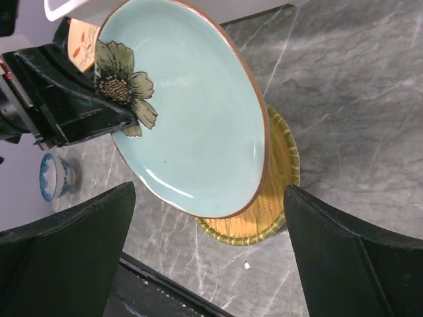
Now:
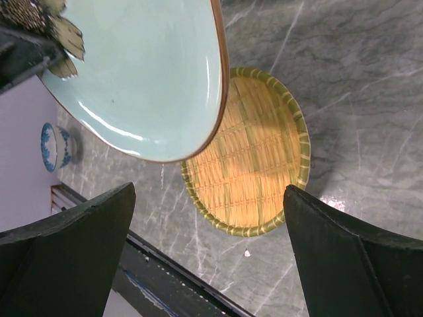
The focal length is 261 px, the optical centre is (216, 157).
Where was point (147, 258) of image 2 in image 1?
[146, 282]
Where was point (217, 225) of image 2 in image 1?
[218, 238]
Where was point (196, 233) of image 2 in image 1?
[197, 251]
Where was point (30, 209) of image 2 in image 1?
hidden
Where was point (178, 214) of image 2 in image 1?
[179, 234]
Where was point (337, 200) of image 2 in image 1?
hidden
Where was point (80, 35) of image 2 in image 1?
moved
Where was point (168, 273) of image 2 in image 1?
[167, 295]
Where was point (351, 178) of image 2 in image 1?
[335, 186]
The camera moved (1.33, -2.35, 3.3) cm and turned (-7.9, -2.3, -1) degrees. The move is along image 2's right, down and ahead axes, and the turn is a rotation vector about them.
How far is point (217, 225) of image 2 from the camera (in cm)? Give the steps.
Same point in image 1: (218, 238)
Lens distortion: small
Corrected for the turn = (218, 238) rotated by (7.9, 2.3, 1) degrees = (227, 200)
Disparity in y = 200 - 225 = -25 px
Pixels from centre = 200 - 157 = 43 px
Depth = (focal length × move down - pixels from centre × move ahead) / disparity = (261 × (-2.35) - 43 × 3.3) / (-25) = (-613.35 - 141.9) / (-25) = -755.25 / (-25) = 30.2 cm
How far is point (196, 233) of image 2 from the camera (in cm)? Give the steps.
Same point in image 1: (197, 251)
Lens distortion: small
Corrected for the turn = (197, 251) rotated by (7.9, 2.3, 1) degrees = (207, 212)
Disparity in y = 212 - 233 = -21 px
Pixels from centre = 212 - 157 = 55 px
Depth = (focal length × move down - pixels from centre × move ahead) / disparity = (261 × (-2.35) - 55 × 3.3) / (-21) = (-613.35 - 181.5) / (-21) = -794.85 / (-21) = 37.9 cm
